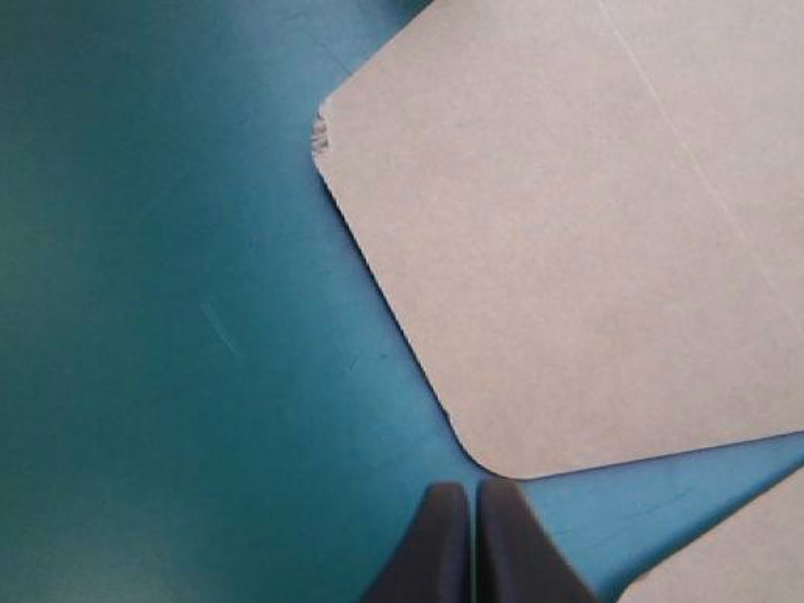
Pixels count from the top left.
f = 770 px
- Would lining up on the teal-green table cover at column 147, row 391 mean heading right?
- no
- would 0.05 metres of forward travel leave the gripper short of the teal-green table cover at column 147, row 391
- yes
